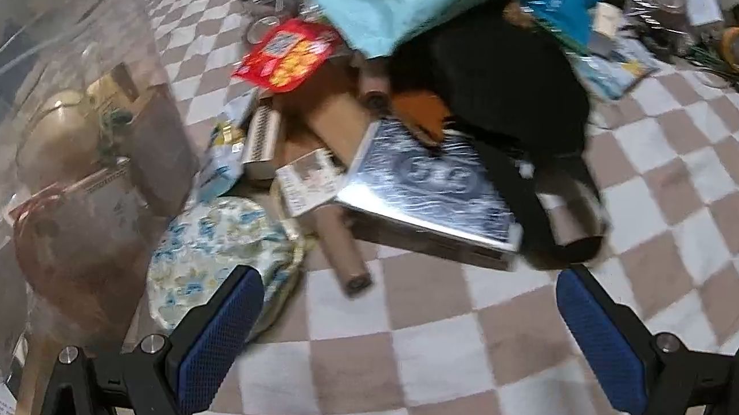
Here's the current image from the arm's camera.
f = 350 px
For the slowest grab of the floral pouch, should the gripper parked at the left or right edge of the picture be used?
Right.

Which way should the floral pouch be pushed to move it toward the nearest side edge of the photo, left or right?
Left.

